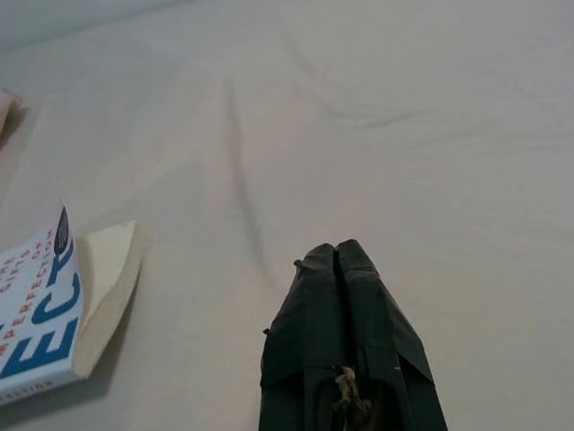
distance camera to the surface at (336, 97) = 37.6 centimeters
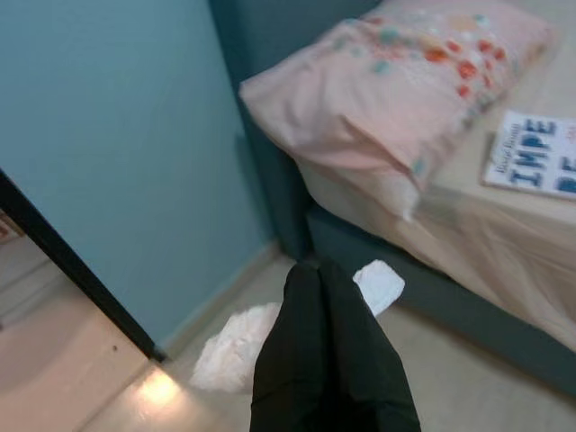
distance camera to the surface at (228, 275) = 95.6 centimeters
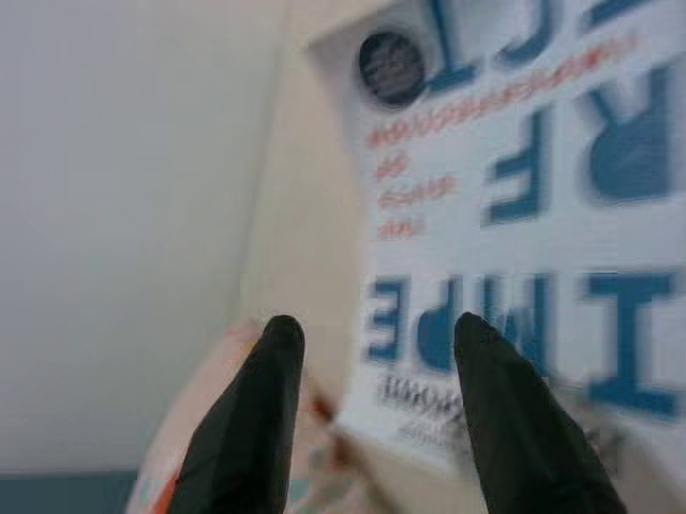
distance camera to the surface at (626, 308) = 11.6 centimeters
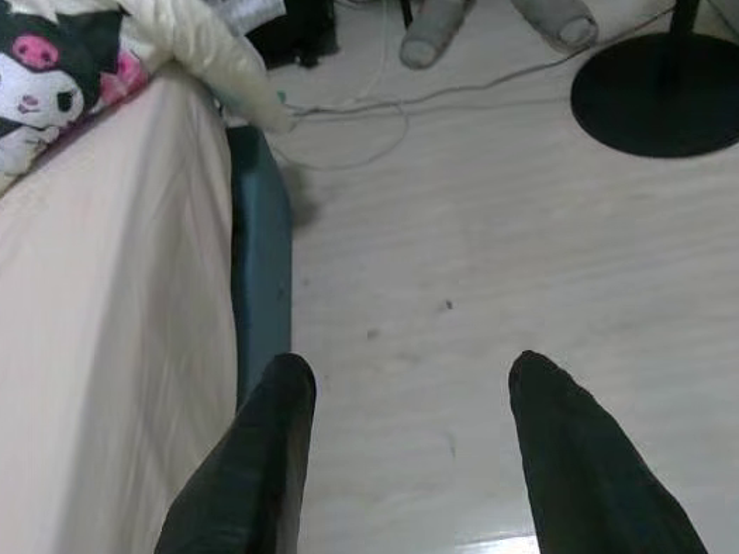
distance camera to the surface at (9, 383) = 45.3 centimeters
